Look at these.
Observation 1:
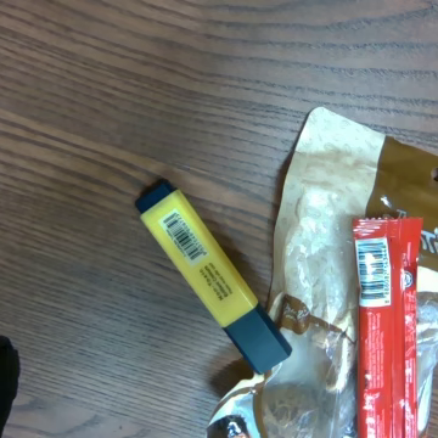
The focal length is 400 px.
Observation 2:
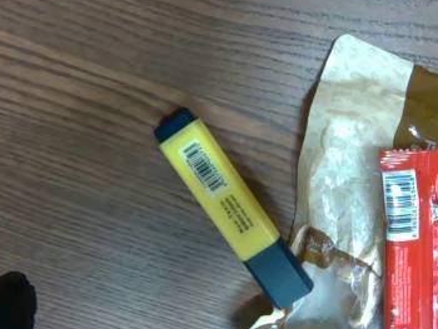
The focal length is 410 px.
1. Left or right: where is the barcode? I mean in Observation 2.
right
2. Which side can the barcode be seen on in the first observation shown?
right
